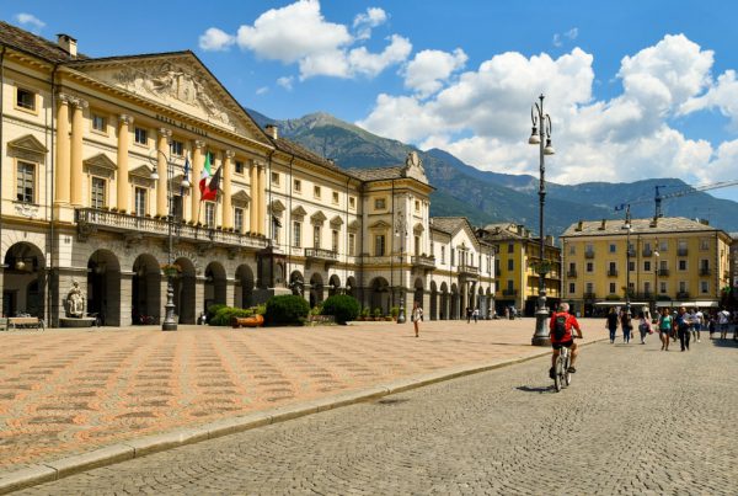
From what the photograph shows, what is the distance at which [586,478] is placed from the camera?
6910 millimetres

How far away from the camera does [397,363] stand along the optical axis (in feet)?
60.8

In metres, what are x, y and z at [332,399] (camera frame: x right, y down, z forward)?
(-0.62, 2.61, 11.59)

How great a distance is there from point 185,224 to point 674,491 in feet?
138

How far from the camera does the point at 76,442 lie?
25.9ft

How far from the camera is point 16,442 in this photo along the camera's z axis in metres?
7.80

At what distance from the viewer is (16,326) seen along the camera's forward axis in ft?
104

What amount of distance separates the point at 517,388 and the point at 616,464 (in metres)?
6.82

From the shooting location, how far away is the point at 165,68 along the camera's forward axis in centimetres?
4516

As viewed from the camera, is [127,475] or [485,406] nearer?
[127,475]

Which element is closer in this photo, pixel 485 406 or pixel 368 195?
pixel 485 406

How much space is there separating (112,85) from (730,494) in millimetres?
40939

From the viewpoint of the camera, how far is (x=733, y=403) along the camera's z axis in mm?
12461

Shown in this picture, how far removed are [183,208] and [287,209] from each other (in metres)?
13.5

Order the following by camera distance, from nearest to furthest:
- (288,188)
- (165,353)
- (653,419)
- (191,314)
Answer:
(653,419) → (165,353) → (191,314) → (288,188)

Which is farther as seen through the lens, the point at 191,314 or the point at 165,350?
the point at 191,314

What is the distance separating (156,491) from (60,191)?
34.9 metres

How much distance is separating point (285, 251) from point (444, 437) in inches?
1982

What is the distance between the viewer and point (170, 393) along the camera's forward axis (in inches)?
464

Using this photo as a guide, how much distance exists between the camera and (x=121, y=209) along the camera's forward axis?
134ft

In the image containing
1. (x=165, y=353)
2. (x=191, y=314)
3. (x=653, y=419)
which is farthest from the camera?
(x=191, y=314)

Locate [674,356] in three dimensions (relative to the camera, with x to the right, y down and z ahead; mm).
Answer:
(11520, 4080, 25359)

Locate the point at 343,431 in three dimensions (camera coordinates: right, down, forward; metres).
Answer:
(-0.35, 2.54, 9.32)
